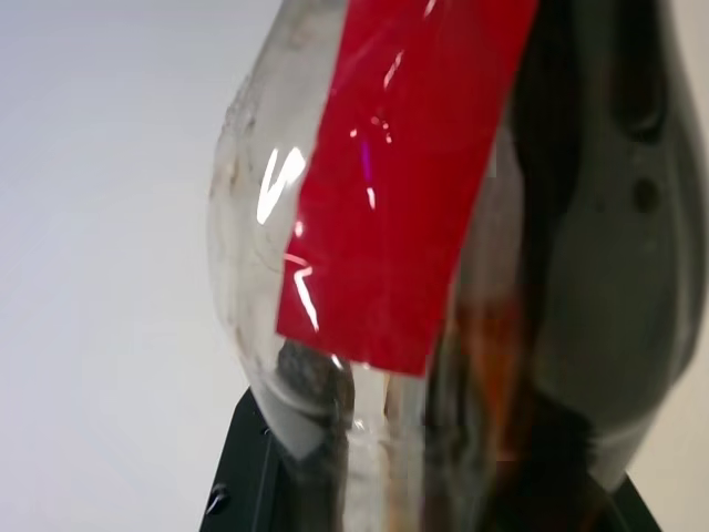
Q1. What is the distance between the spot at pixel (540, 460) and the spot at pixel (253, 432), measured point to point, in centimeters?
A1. It's about 4.6 cm.

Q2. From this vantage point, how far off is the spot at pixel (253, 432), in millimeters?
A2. It's about 74 mm away.

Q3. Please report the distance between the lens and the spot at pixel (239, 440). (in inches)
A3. Maybe 2.9 in.

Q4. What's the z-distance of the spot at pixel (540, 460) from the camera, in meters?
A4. Close to 0.065 m.

